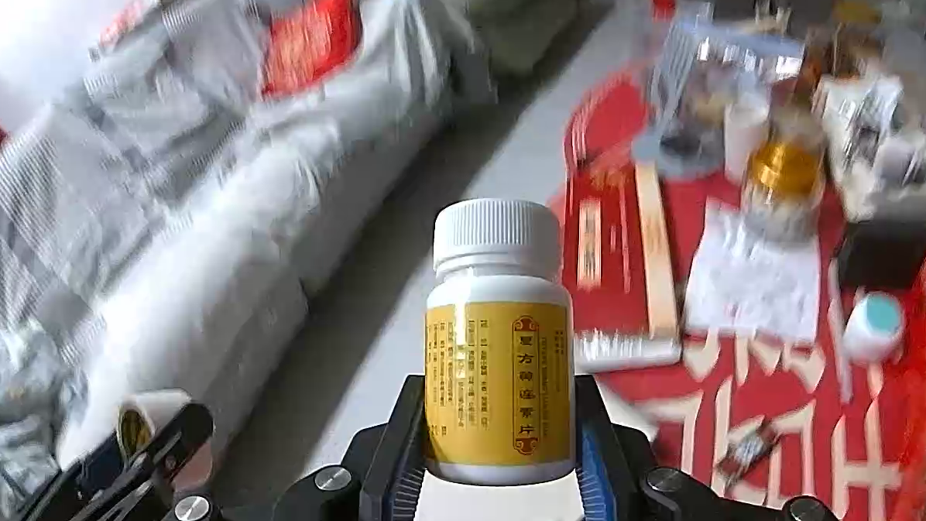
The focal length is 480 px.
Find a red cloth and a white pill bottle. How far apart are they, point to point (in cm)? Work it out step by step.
Red cloth: at (317, 39), depth ≈ 130.6 cm
White pill bottle: at (497, 304), depth ≈ 9.6 cm
Difference in the image plane ≈ 93.0 cm
Depth difference = 130.6 - 9.6 = 121.0 cm
Straight-line distance = sqrt(difference in the image plane^2 + depth difference^2) = sqrt(93.0^2 + 121.0^2) = 152.6 cm
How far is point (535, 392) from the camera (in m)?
0.094
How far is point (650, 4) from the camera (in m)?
0.696
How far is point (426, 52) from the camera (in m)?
1.347
